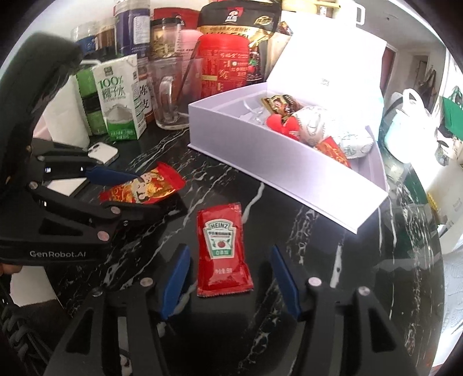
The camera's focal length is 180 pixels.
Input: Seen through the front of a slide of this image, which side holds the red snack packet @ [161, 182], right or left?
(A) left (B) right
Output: A
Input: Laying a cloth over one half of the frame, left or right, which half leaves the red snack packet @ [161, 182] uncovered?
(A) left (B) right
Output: B
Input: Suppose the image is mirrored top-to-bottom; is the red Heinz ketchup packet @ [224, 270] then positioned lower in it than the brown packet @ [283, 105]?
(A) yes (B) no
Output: B
